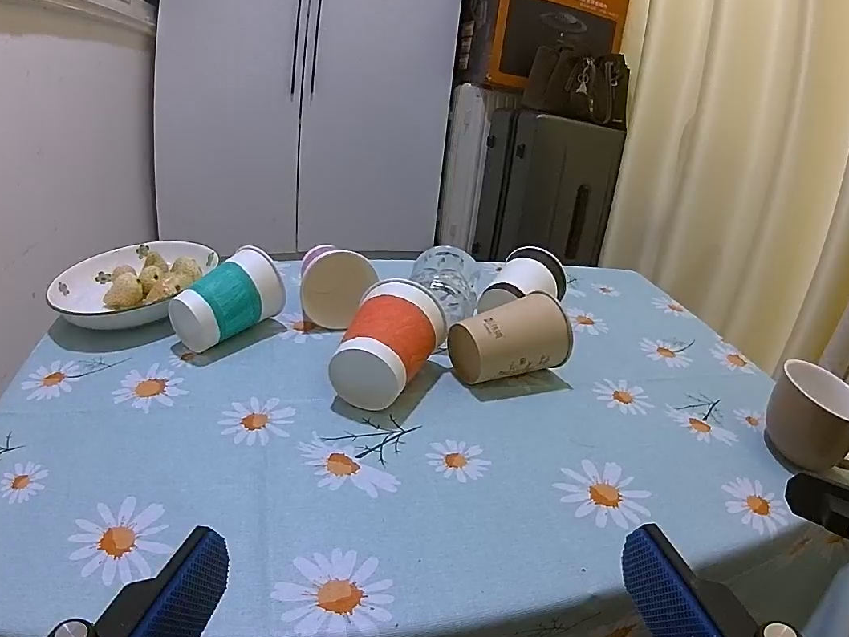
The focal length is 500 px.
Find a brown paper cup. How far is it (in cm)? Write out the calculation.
Position in the image: (517, 337)
Edge pixels: (448, 349), (569, 324)
Size in the image = sqrt((569 - 448)^2 + (349 - 324)^2) = 124 px
Real size: about 10.5 cm
Depth = focal length * real size / size in the image = 500 * 10.5 / 124 = 42.3 cm
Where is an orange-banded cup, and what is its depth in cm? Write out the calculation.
Position in the image: (396, 330)
Edge pixels: (352, 318), (418, 370)
Size in the image = sqrt((418 - 352)^2 + (370 - 318)^2) = 84 px
Real size: about 6.2 cm
Depth = focal length * real size / size in the image = 500 * 6.2 / 84 = 36.9 cm
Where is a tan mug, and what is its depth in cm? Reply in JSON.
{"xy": [811, 412], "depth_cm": 32.1}
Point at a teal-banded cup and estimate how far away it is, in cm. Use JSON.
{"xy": [241, 293], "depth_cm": 40.3}
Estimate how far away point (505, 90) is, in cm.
129.7
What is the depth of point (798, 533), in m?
0.301
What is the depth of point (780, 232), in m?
0.862
